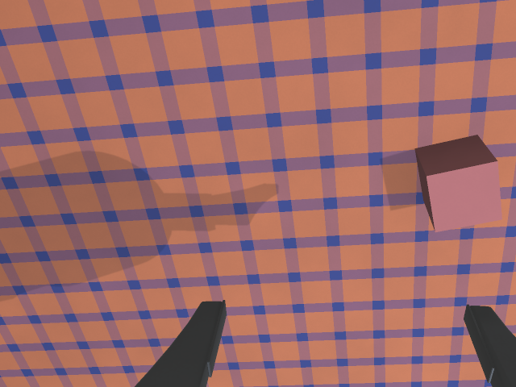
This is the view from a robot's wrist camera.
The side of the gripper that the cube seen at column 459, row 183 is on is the right.
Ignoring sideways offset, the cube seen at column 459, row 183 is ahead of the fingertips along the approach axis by 0.096 m.
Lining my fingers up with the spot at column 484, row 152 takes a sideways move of 0.077 m right.
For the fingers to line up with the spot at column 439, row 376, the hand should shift 0.086 m right.
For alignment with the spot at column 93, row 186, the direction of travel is left.
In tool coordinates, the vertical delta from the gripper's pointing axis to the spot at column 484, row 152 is 0.008 m up.
